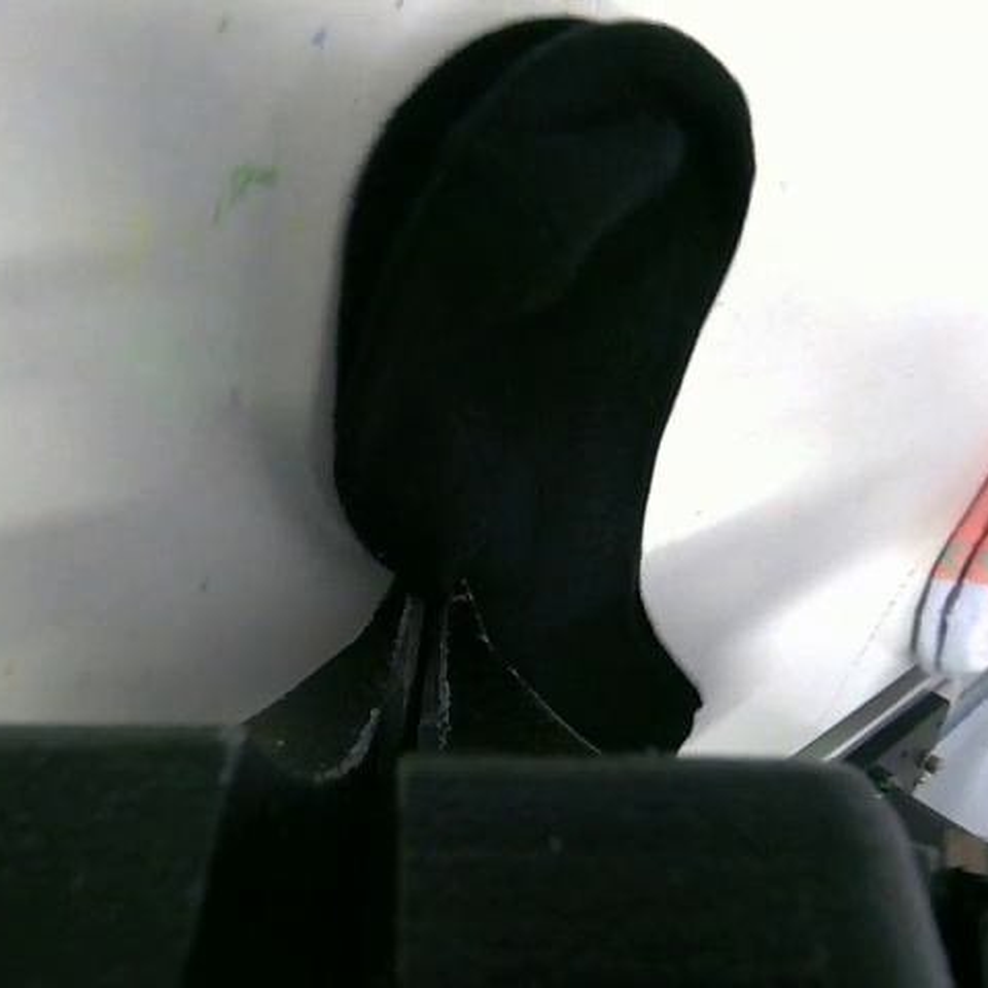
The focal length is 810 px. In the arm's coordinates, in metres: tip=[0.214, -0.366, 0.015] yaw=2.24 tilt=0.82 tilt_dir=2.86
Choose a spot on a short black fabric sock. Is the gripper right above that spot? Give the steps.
Short black fabric sock: pixel (532, 309)
Where the gripper would land: (417, 583)
Offset right in the picture ≈ 0.023 m
Offset up in the picture ≈ 0.050 m
Picture right, in the arm's axes = (cos(yaw), sin(yaw)) = (cos(2.24), sin(2.24)) = (-0.620, 0.784)
Picture up, in the arm's axes = (-sin(yaw), cos(yaw)) = (-0.784, -0.620)
Move = offset right * picture right + offset up * picture up = 0.023 * (-0.620, 0.784) + 0.050 * (-0.784, -0.620) = (-0.053, -0.013) m
Target = tip + move = (0.214, -0.366) + (-0.053, -0.013) = (0.161, -0.379) m
Distance to move = sqrt((-0.053)^2 + (-0.013)^2) = 0.055 m
Lined up (within 0.02 m)? 0.055 >= 0.02, so no
